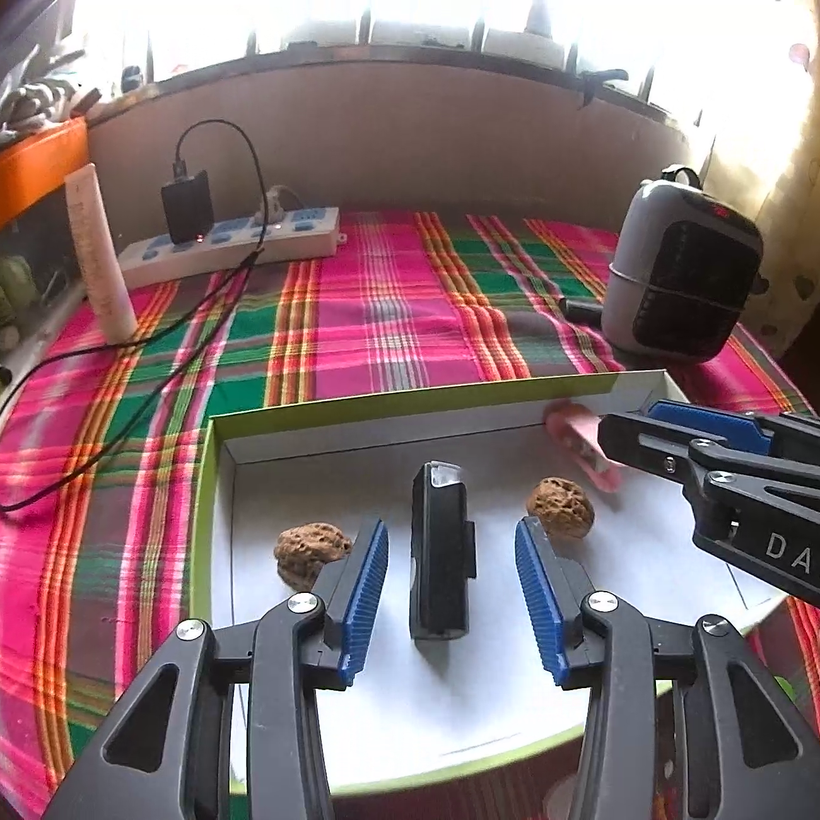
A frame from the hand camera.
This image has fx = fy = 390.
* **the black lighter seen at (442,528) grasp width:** 0.9 inches
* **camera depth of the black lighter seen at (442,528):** 5.4 inches
